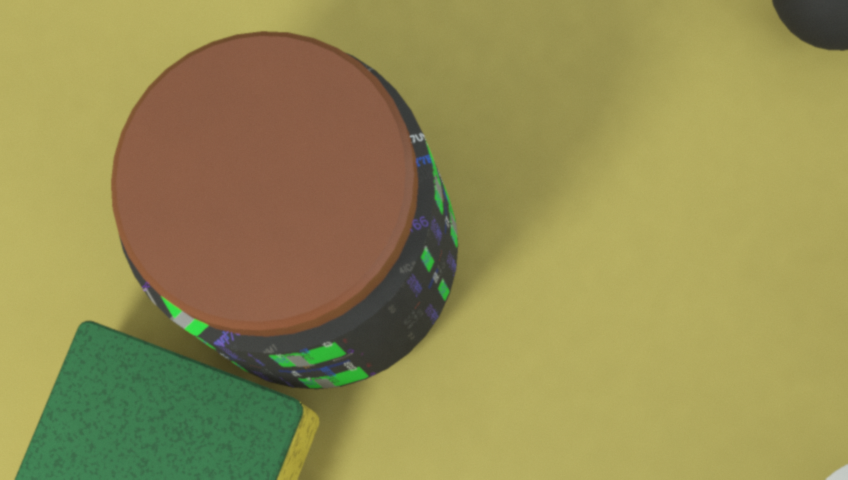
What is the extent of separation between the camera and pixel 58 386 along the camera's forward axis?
1.950 feet

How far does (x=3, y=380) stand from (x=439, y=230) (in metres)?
0.163

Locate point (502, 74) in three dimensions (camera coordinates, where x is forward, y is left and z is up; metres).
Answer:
(0.639, -0.025, 0.054)

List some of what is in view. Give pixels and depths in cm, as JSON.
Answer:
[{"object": "jar", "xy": [285, 209], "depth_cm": 52.7}]

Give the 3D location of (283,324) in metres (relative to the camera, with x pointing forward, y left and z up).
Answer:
(0.522, 0.037, -0.022)

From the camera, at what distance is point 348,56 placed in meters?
0.535

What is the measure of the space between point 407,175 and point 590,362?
0.121 meters

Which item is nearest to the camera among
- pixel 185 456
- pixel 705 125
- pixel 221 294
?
pixel 221 294

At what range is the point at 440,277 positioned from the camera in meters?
0.590

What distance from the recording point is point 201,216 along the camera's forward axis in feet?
1.735

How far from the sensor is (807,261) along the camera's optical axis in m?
0.617

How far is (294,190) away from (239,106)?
28 millimetres

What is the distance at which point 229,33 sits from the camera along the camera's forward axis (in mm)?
651

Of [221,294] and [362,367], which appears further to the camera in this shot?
[362,367]

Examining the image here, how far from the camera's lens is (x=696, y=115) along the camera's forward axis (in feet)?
2.065

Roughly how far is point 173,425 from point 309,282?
9.1cm

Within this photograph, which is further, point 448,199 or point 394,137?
point 448,199

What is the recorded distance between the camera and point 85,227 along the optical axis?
64.3 cm
